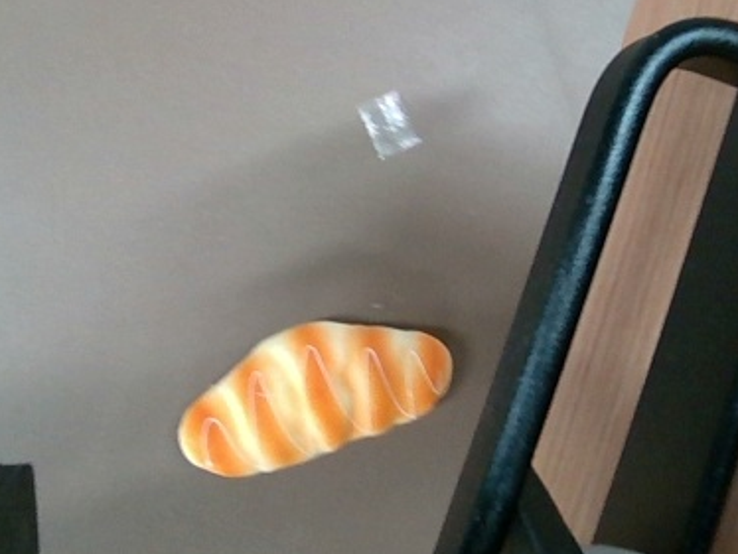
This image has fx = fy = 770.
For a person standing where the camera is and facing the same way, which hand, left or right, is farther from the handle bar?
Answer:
left
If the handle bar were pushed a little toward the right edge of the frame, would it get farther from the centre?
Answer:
yes
